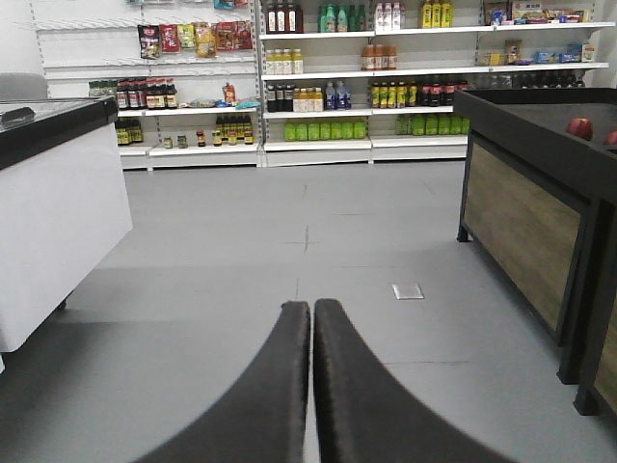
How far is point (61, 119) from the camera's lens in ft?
4.622

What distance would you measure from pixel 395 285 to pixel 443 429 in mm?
2063

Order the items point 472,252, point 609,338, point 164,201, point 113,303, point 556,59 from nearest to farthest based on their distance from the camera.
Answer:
point 609,338 < point 113,303 < point 472,252 < point 164,201 < point 556,59

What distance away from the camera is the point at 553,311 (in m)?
1.528

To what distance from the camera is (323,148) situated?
394.7cm

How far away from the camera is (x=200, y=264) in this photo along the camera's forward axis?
7.716 ft

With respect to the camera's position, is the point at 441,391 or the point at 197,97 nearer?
the point at 441,391

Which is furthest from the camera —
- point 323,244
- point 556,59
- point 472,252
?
point 556,59

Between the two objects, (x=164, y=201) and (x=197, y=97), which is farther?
(x=197, y=97)

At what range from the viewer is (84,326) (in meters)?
1.884

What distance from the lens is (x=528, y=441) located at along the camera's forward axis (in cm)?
128.6

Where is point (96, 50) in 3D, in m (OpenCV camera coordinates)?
(-1.783, -1.419, 4.095)

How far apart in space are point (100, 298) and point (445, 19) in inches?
127.00

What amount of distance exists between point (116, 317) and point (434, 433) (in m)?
2.062

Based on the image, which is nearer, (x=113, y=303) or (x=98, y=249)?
(x=98, y=249)

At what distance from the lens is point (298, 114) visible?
392.9 centimetres

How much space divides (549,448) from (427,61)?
342.0cm

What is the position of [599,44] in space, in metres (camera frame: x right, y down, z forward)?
(2.426, -1.430, 3.970)

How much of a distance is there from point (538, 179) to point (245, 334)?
1.153 m

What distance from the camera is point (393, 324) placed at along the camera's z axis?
5.939 ft

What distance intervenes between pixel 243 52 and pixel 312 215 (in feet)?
6.191

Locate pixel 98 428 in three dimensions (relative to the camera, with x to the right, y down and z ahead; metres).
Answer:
(-0.597, 0.610, 1.386)

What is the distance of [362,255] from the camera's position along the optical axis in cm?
237.4
